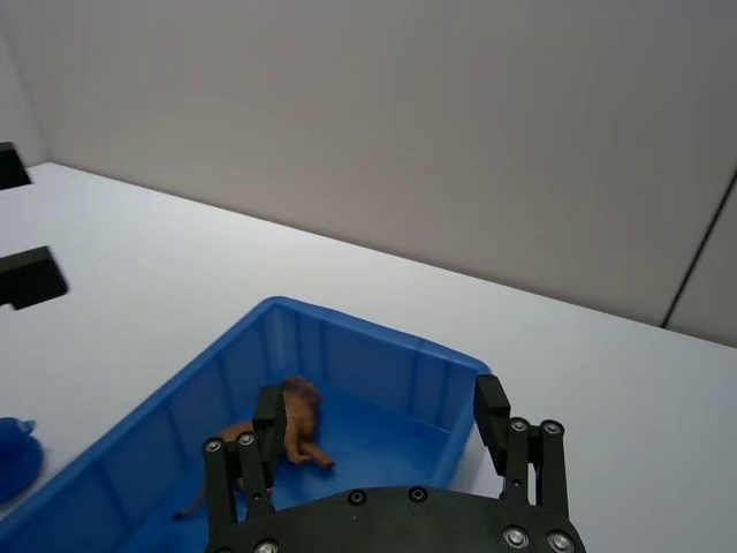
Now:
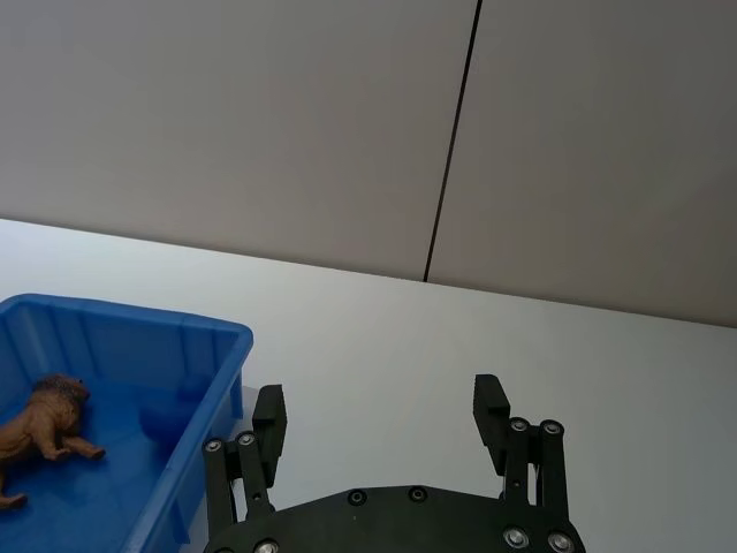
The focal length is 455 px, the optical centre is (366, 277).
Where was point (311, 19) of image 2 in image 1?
[578, 26]
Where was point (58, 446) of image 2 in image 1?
[299, 451]
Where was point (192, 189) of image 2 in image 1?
[413, 202]
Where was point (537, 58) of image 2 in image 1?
out of view
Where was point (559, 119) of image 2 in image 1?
out of view
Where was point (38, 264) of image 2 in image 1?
[272, 261]
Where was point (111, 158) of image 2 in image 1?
[341, 167]
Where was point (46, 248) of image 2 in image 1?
[278, 246]
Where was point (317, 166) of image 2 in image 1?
[553, 188]
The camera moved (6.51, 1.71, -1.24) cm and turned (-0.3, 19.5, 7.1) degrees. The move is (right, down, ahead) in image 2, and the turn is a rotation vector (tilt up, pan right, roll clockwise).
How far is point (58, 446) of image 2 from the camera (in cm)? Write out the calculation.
Same point in image 1: (299, 451)
Lens distortion: small
Corrected for the turn = (299, 451) rotated by (0.3, -19.5, -7.1) degrees = (152, 485)
Parallax in x = 152 - 58 = 94 px
Pixels from centre = 152 - 366 = -214 px
Depth = (focal length · move right - pixels from centre · move ahead) / parallax = (455 · 6.51 - (-214) · (-1.24)) / 94 = (2962.05 - 265.36) / 94 = 2696.69 / 94 = 28.7 cm
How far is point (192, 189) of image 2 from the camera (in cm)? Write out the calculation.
Same point in image 1: (413, 202)
Lens distortion: small
Corrected for the turn = (413, 202) rotated by (0.3, -19.5, -7.1) degrees = (246, 202)
Parallax in x = 246 - 192 = 54 px
Pixels from centre = 246 - 366 = -120 px
Depth = (focal length · move right - pixels from centre · move ahead) / parallax = (455 · 6.51 - (-120) · (-1.24)) / 54 = (2962.05 - 148.8) / 54 = 2813.25 / 54 = 52.1 cm
